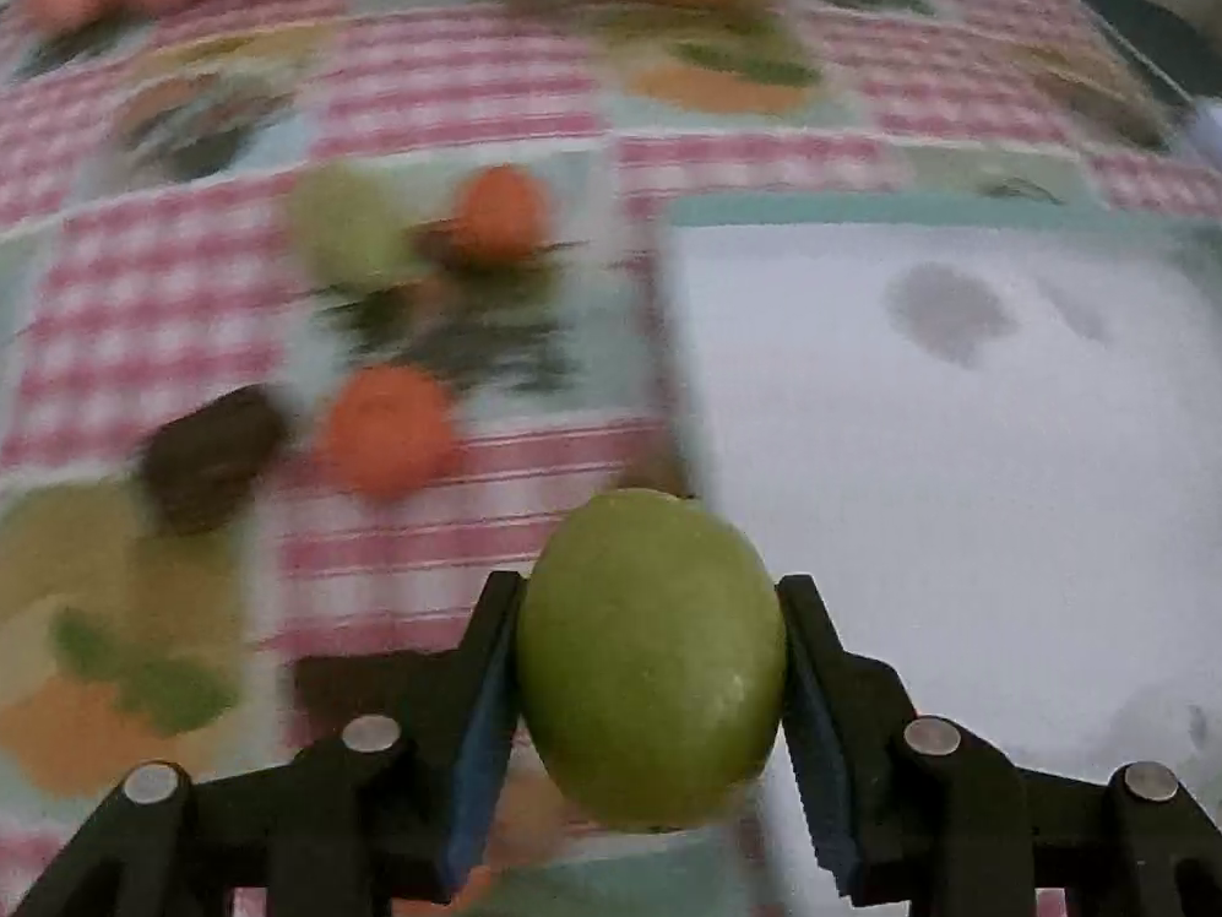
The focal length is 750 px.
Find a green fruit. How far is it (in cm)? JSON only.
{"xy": [651, 624], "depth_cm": 8.9}
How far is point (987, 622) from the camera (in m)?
0.214
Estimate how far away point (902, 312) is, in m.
0.271
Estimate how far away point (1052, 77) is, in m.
0.385
